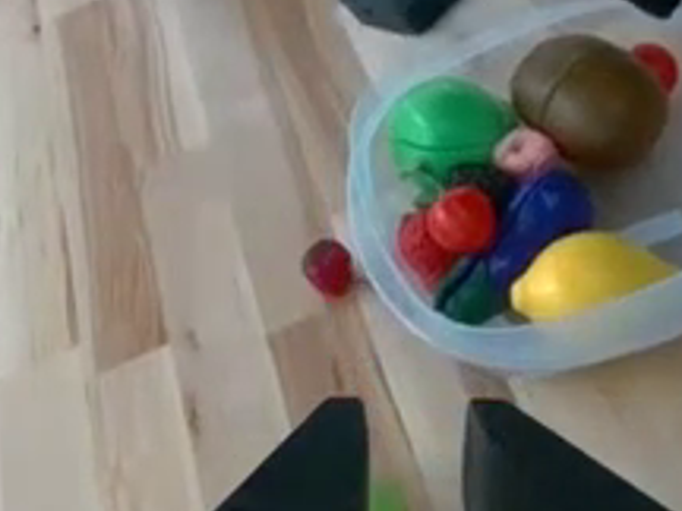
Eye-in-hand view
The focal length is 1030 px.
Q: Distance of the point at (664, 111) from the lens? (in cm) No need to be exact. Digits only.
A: 41
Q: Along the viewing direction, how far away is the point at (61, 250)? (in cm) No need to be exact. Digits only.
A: 52
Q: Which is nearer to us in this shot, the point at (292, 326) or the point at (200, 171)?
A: point at (292, 326)
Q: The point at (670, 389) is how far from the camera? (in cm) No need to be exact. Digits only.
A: 37
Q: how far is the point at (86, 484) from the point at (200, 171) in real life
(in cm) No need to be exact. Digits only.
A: 17
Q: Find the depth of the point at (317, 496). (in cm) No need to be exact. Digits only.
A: 8
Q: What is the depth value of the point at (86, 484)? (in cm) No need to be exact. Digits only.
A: 43
